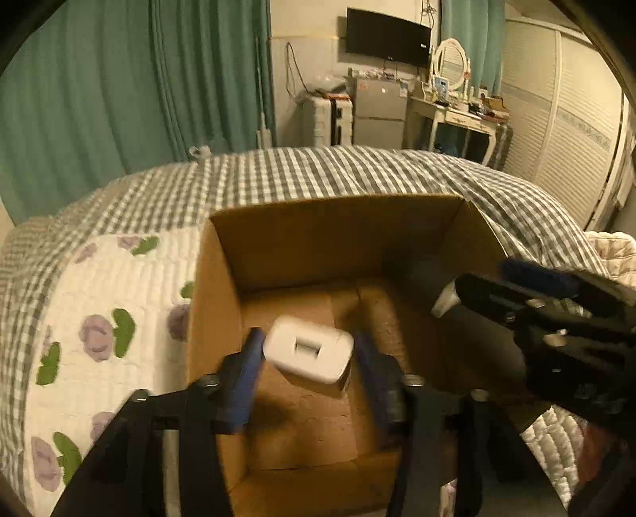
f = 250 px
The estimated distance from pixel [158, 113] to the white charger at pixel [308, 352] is 217 centimetres.
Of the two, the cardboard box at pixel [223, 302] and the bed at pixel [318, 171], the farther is the bed.
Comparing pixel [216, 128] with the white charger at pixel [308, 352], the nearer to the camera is the white charger at pixel [308, 352].
